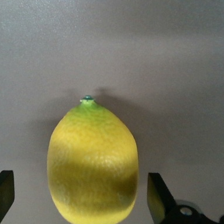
the lemon at (92,162) distance from fingertips	46 millimetres
